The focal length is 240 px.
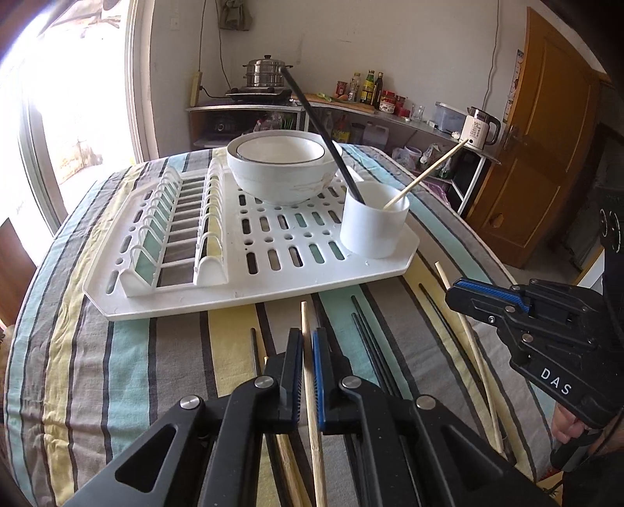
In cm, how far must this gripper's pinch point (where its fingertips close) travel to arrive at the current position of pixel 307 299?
9.1

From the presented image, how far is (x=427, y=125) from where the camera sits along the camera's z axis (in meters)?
1.12

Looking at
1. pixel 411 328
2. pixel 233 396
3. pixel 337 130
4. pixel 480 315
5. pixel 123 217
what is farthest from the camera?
pixel 337 130

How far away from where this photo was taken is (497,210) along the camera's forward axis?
1199 mm

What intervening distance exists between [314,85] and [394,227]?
5.171 ft

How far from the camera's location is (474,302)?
4.96 inches

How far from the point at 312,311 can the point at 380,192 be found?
0.15 metres

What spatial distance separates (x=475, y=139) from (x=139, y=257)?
1435 mm

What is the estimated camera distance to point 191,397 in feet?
0.22

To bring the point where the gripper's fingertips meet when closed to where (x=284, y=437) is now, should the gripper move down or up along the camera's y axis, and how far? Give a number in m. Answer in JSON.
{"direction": "down", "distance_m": 0.079}

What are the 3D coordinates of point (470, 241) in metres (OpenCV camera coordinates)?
(0.266, -0.051, 0.327)

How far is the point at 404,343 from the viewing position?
19.9 centimetres

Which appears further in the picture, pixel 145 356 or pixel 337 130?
pixel 337 130

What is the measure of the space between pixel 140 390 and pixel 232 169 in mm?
256

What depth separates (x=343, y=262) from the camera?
0.805 ft

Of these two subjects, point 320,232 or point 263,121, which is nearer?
point 320,232

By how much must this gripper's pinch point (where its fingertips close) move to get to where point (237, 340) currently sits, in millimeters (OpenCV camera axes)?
(-58, 20, 55)

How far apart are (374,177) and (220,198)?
29.9cm

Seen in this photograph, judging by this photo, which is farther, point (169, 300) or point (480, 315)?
point (169, 300)

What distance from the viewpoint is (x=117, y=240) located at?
9.17 inches

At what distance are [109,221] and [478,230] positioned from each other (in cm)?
184.7

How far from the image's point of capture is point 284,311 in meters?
0.21

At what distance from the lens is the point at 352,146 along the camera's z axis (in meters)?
0.55

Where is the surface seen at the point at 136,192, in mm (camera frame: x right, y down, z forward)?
(-291, -135, 310)

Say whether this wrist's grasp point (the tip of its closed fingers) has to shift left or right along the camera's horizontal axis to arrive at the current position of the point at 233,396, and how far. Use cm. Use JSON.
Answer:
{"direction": "left", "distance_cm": 2.5}

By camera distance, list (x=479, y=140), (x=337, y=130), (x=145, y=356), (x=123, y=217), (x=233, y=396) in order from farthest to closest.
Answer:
(x=337, y=130) → (x=479, y=140) → (x=123, y=217) → (x=145, y=356) → (x=233, y=396)

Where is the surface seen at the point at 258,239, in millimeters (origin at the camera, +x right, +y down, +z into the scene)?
(-56, -37, 262)
